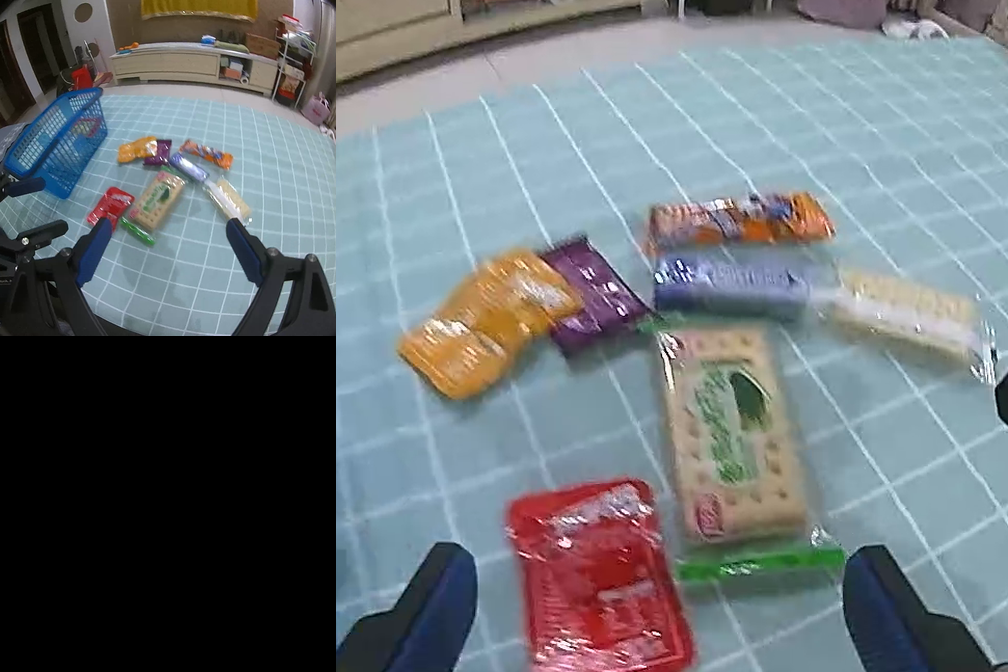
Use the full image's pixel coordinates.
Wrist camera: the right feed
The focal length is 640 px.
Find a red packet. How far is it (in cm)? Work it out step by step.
Pixel: (600, 584)
Endpoints: (523, 598), (671, 573)
Size in pixels = √((671 − 523)² + (598 − 573)²) = 150 px
Physical size ≈ 5.7 cm
Distance = focal length × physical size ÷ size in pixels = 640 × 5.7 ÷ 150 = 24.3 cm
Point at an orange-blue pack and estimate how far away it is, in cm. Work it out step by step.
Pixel: (738, 218)
Endpoints: (646, 230), (827, 215)
Size in pixels = √((827 − 646)² + (230 − 215)²) = 182 px
Physical size ≈ 10.4 cm
Distance = focal length × physical size ÷ size in pixels = 640 × 10.4 ÷ 182 = 36.6 cm
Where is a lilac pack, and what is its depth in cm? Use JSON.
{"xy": [735, 286], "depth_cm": 31.9}
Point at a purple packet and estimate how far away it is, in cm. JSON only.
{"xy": [600, 294], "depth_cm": 31.8}
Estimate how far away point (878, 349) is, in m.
0.311
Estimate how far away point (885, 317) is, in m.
0.314
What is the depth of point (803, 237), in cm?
34.7
